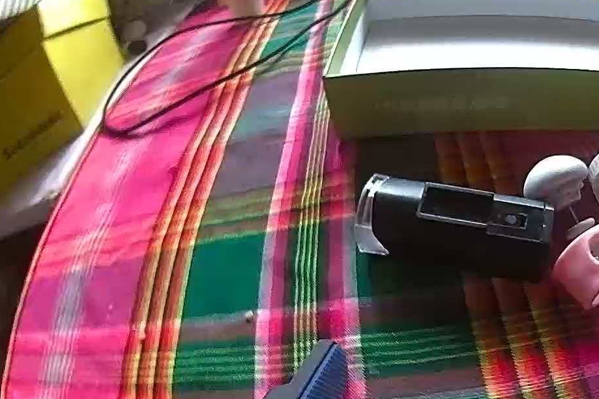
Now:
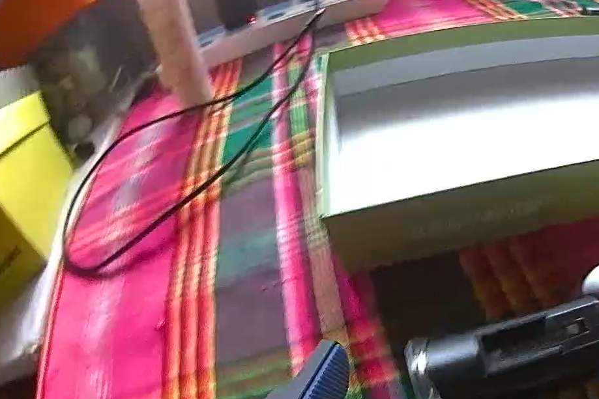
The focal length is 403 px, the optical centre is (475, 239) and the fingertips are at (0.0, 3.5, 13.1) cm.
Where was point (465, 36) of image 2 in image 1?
out of view
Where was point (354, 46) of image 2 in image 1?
out of view
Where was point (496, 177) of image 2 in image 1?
[479, 66]
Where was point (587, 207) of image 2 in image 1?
[560, 119]
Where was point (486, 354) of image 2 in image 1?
[427, 202]
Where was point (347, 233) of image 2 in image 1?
[341, 97]
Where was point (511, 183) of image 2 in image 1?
[491, 74]
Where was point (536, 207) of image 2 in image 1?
[511, 105]
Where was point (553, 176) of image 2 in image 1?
[529, 76]
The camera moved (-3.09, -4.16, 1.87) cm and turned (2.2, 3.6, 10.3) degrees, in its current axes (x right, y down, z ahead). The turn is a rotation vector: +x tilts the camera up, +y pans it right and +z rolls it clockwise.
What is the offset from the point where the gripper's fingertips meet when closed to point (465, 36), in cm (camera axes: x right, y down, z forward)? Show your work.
Match in image 1: out of view, so can't triangulate
Depth by eye ≈ 23.5 cm
Right of the camera ≈ -0.6 cm
Down from the camera ≈ -13.0 cm
Offset = (right, down, depth) − fingertips = (-0.6, -13.0, 23.5) − (0.0, 3.5, 13.1) = (-0.6, -16.5, 10.4) cm
Is that point where the fingertips would close? no
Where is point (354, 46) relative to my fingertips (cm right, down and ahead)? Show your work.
Match in image 1: out of view, so can't triangulate
Depth by eye ≈ 22.0 cm
Right of the camera ≈ -7.5 cm
Down from the camera ≈ -11.9 cm
Offset = (right, down, depth) − fingertips = (-7.5, -11.9, 22.0) − (0.0, 3.5, 13.1) = (-7.5, -15.4, 8.9) cm
Is that point where the fingertips would close? no
